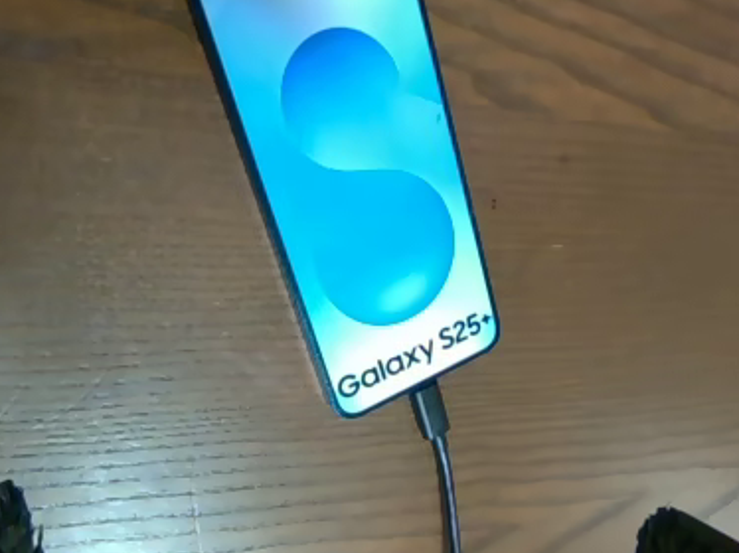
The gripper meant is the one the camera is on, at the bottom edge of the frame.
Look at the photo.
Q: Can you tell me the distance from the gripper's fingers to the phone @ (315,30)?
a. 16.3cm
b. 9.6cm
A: a
